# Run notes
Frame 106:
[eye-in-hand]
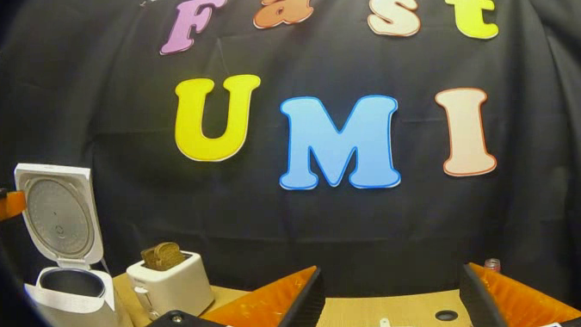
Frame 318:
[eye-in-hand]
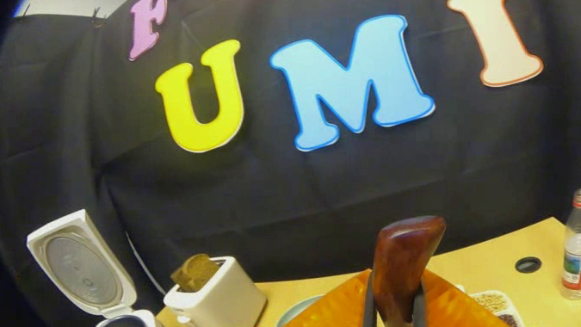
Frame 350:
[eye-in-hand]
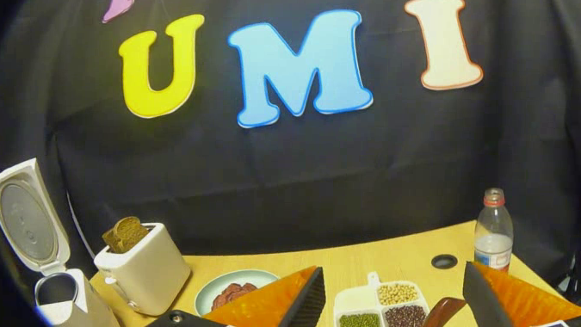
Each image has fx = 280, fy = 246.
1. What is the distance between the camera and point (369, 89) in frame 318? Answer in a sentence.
Point (369, 89) in frame 318 is at a depth of 0.596 meters.
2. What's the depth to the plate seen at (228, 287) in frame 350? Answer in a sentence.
Along the camera's viewing axis, the plate seen at (228, 287) in frame 350 is 0.538 meters out.
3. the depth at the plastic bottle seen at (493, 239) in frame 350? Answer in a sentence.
The camera is separated from the plastic bottle seen at (493, 239) in frame 350 by 0.285 meters.
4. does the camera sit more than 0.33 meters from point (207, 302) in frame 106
Yep
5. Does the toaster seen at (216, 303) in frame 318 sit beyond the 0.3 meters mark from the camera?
Yep
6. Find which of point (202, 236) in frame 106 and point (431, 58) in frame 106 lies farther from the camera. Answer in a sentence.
When point (202, 236) in frame 106 and point (431, 58) in frame 106 are compared by camera distance, the farther is point (202, 236) in frame 106.
